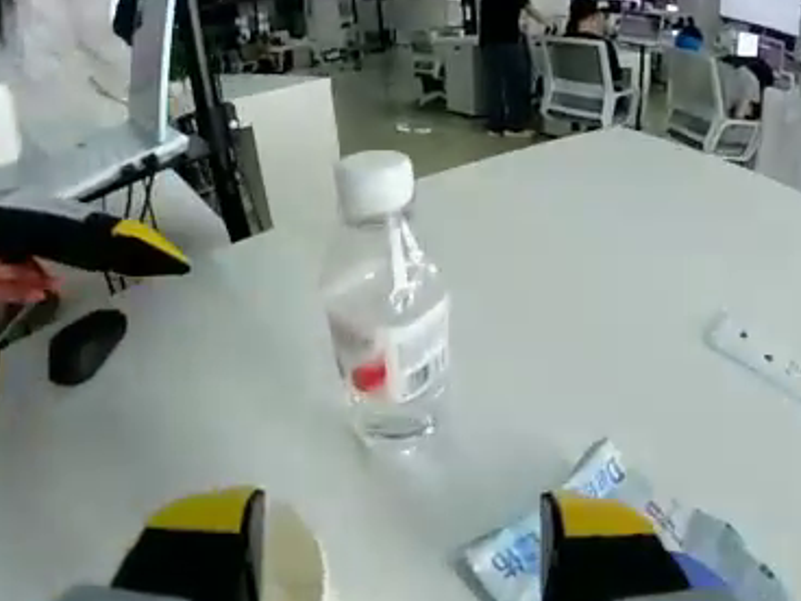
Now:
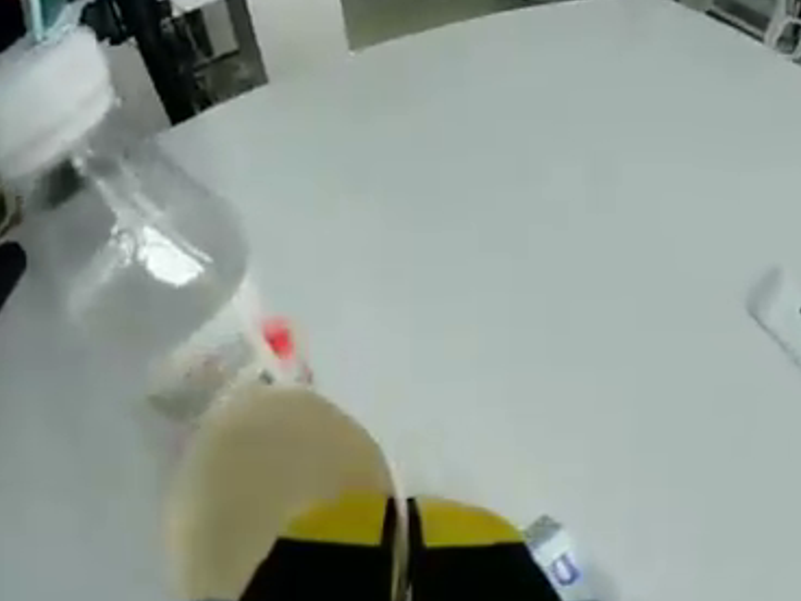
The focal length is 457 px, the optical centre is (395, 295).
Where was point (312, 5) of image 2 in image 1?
[311, 143]
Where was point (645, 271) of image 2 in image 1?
[625, 324]
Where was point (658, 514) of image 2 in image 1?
[662, 455]
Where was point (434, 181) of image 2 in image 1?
[473, 279]
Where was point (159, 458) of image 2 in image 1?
[301, 458]
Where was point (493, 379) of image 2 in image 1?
[538, 390]
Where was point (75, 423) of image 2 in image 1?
[209, 443]
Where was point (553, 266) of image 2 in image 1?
[564, 326]
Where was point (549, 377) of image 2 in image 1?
[574, 386]
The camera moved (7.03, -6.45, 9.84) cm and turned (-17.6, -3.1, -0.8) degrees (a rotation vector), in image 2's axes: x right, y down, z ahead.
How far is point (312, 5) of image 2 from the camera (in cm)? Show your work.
Match in image 1: (311, 143)
Lens distortion: too large to triangulate
Depth by eye ≈ 153.3 cm
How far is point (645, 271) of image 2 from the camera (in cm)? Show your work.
Match in image 1: (625, 324)
Lens distortion: too large to triangulate
Depth by eye ≈ 23.1 cm
